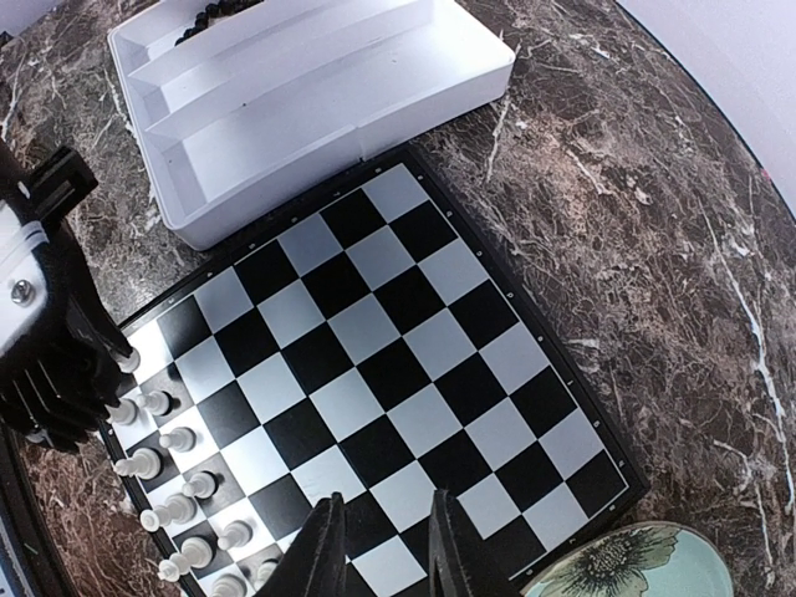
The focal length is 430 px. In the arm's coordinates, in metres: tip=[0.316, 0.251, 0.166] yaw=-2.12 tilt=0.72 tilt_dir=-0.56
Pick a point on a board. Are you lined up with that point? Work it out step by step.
Board: at (361, 355)
Spot straight below the gripper: (388, 459)
Offset right in the picture ≈ -0.015 m
Offset up in the picture ≈ 0.059 m
Picture right, in the arm's axes = (cos(yaw), sin(yaw)) = (cos(-2.12), sin(-2.12)) = (-0.522, -0.853)
Picture up, in the arm's axes = (-sin(yaw), cos(yaw)) = (0.853, -0.522)
Move = offset right × picture right + offset up × picture up = -0.015 × (-0.522, -0.853) + 0.059 × (0.853, -0.522) = (0.058, -0.018) m
Goal = tip + move = (0.316, 0.251) + (0.058, -0.018) = (0.374, 0.233) m
Length of the move = √(0.058² + (-0.018)²) = 0.061 m
Lined up (within 0.02 m)? 0.061 ≥ 0.02, so no
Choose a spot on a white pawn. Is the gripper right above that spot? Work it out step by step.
White pawn: at (144, 465)
Spot straight below the gripper: (388, 459)
Offset right in the picture ≈ -0.145 m
Offset up in the picture ≈ -0.012 m
Picture right, in the arm's axes = (cos(yaw), sin(yaw)) = (cos(-2.12), sin(-2.12)) = (-0.522, -0.853)
Picture up, in the arm's axes = (-sin(yaw), cos(yaw)) = (0.853, -0.522)
Move = offset right × picture right + offset up × picture up = -0.145 × (-0.522, -0.853) + (-0.012) × (0.853, -0.522) = (0.065, 0.130) m
Goal = tip + move = (0.316, 0.251) + (0.065, 0.130) = (0.381, 0.381) m
Length of the move = √(0.065² + 0.130²) = 0.145 m
Lined up (within 0.02 m)? 0.145 ≥ 0.02, so no
